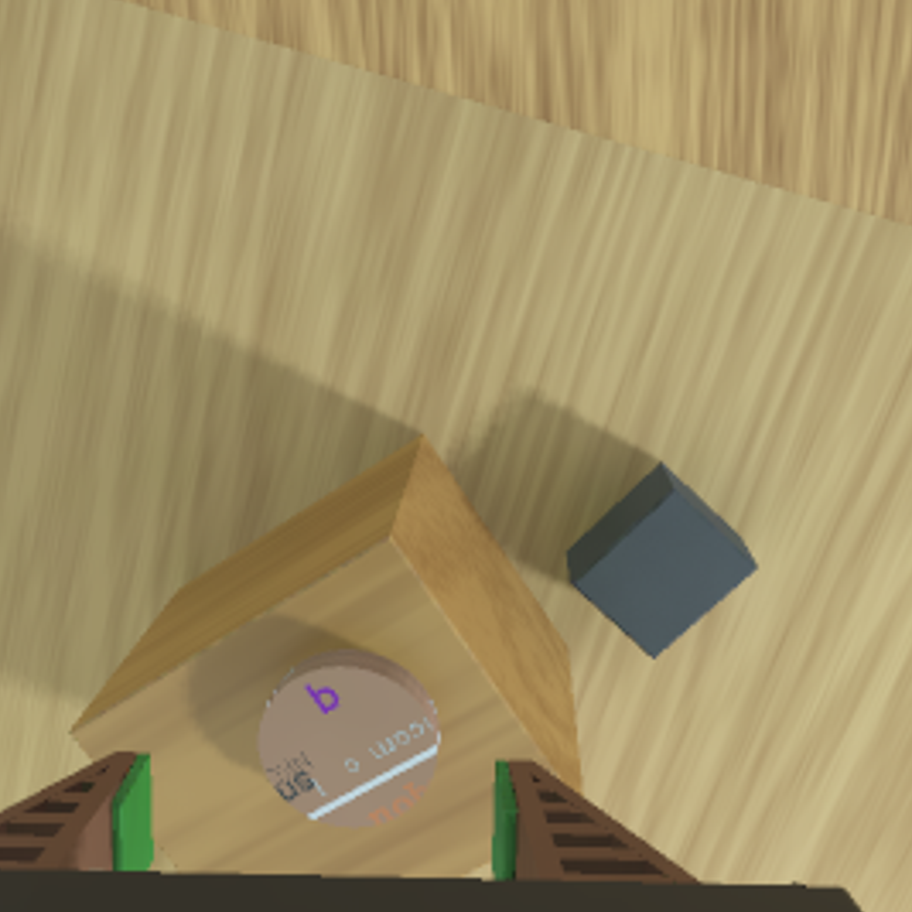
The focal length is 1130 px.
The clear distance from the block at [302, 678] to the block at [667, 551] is 0.01 meters.
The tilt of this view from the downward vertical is 15°.
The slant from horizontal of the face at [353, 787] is 0°.
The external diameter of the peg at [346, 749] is 0.03 meters.
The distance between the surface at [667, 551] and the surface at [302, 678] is 0.08 meters.
